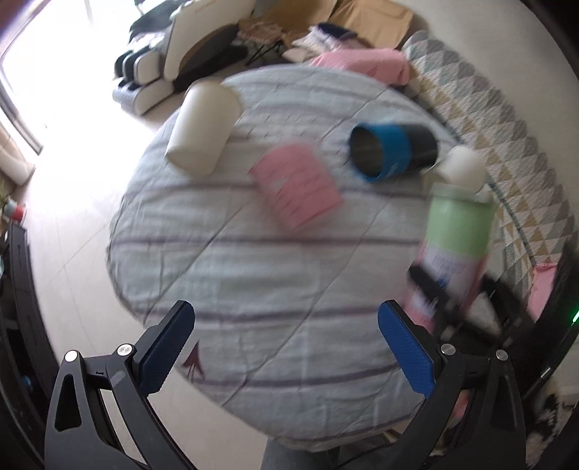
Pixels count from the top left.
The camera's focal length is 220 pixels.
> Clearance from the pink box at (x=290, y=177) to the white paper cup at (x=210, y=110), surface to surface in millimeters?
Roughly 46 millimetres
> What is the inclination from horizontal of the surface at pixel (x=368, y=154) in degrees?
Roughly 67°
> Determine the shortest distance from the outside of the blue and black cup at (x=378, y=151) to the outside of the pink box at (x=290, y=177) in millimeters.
Roughly 67 millimetres
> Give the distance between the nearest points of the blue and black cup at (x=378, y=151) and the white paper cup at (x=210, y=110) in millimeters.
Roughly 125 millimetres
